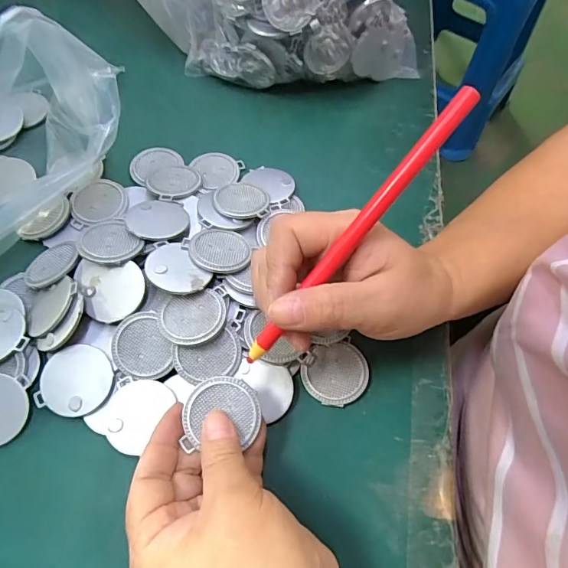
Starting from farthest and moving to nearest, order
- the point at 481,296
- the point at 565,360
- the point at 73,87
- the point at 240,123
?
the point at 240,123
the point at 73,87
the point at 481,296
the point at 565,360

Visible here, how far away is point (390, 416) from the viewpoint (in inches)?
10.22

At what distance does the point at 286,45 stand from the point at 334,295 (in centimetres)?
23.7

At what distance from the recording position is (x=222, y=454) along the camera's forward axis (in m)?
0.204

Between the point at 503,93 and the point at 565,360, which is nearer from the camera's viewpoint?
the point at 565,360

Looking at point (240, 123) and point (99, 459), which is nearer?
point (99, 459)

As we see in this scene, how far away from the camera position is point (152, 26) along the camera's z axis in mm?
395

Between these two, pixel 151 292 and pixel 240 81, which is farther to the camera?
pixel 240 81

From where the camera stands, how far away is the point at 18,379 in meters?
0.249

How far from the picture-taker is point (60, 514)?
9.13 inches

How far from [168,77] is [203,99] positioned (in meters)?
0.042

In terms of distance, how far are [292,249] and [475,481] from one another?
198mm

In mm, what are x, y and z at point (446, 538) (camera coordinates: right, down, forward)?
(87, 136, 230)

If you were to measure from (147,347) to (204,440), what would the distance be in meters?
0.075

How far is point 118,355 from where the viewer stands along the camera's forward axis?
0.258 metres

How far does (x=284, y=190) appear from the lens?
1.066ft

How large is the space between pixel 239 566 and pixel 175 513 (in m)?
0.046

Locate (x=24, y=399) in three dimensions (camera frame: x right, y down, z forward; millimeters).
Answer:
(-150, 67, 248)

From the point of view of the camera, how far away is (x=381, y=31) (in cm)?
34.8

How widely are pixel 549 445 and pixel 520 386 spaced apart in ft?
0.105

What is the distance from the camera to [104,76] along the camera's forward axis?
0.279 m

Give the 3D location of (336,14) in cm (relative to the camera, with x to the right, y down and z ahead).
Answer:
(3.9, -19.9, 31.9)

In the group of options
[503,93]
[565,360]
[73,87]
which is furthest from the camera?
[503,93]
